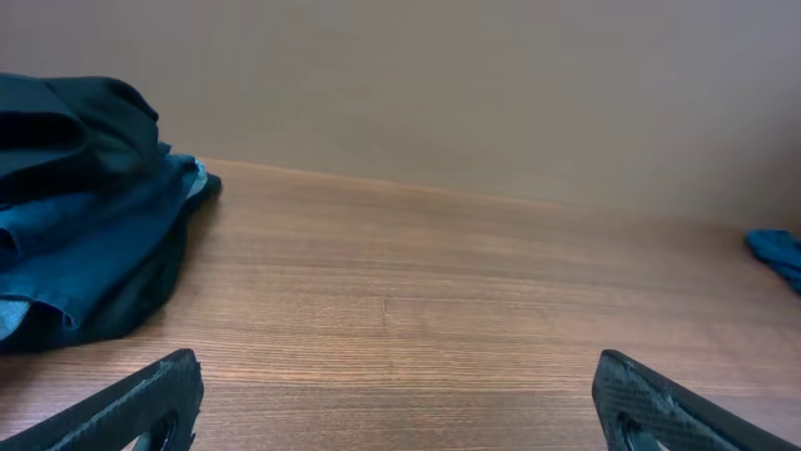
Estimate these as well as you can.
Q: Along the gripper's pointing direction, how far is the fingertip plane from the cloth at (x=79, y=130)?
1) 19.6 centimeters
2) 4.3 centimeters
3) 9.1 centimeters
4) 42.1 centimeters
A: 1) 19.6 centimeters
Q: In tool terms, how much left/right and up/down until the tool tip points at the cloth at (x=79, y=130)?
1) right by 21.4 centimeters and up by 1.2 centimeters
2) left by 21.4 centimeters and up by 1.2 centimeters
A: 2) left by 21.4 centimeters and up by 1.2 centimeters
